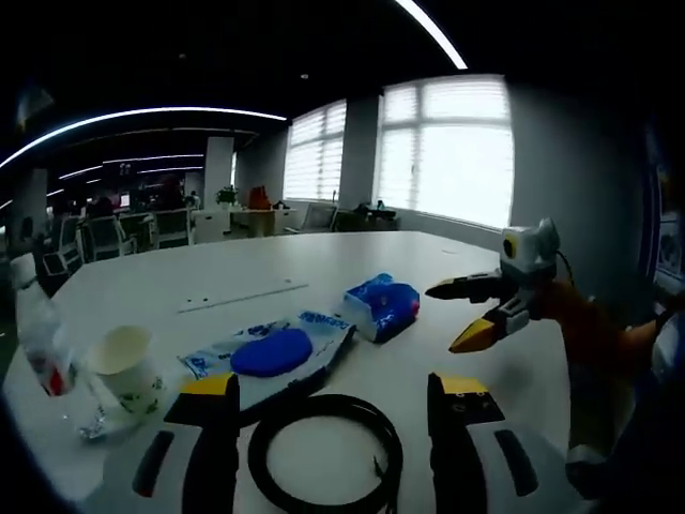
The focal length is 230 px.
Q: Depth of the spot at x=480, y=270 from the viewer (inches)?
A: 30.7 inches
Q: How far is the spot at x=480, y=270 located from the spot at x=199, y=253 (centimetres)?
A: 107.6 centimetres
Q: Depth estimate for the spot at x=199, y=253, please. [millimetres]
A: 717 millimetres
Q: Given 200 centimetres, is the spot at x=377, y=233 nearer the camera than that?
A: Yes
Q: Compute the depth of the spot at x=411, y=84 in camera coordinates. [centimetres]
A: 208.1 centimetres
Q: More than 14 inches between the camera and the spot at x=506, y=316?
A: No
